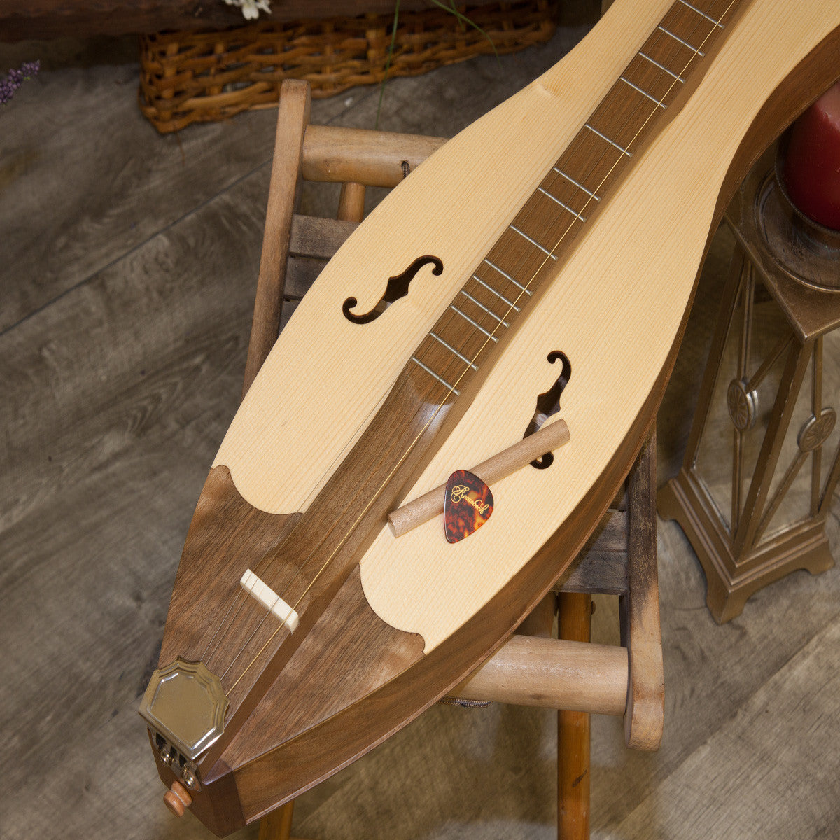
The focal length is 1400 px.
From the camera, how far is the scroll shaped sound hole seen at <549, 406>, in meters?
Roughly 0.65 m.
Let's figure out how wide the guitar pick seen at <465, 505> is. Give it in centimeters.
2 cm or so.
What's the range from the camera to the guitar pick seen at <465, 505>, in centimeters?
The guitar pick seen at <465, 505> sits about 61 cm away.
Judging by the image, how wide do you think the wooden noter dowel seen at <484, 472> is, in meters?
Looks like 0.01 m.
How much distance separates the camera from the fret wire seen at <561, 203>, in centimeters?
Roughly 67 cm from the viewpoint.
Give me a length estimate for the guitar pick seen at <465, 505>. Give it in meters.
0.03 m, roughly.
